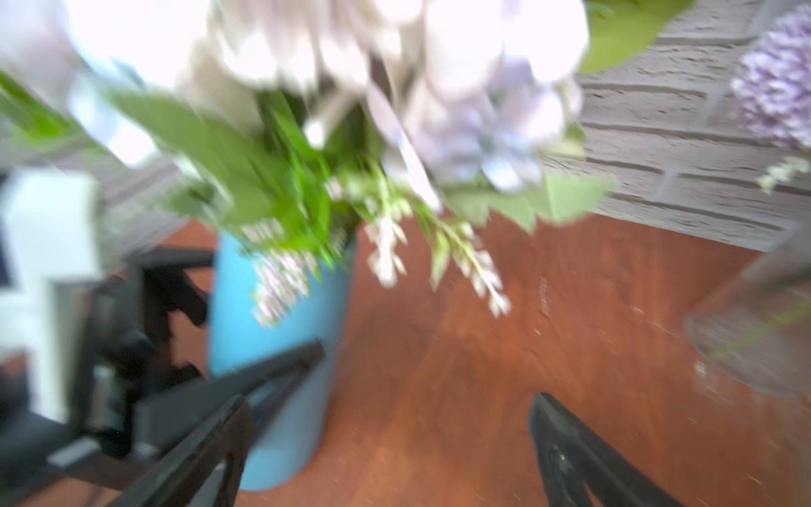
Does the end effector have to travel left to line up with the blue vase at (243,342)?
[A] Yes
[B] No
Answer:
A
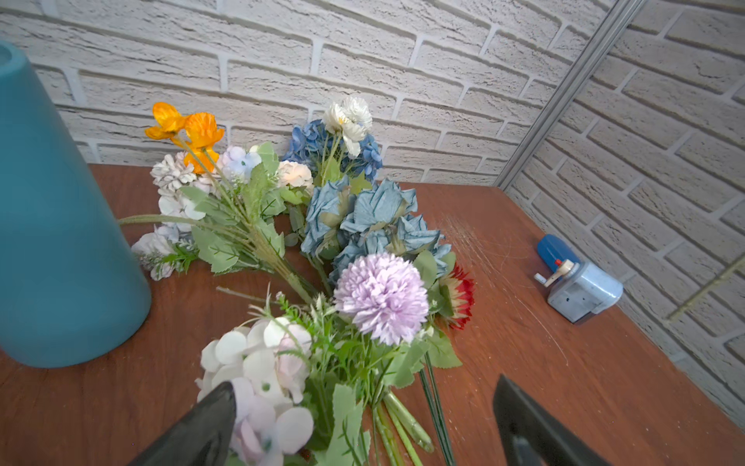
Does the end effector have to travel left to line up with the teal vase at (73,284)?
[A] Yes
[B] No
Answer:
A
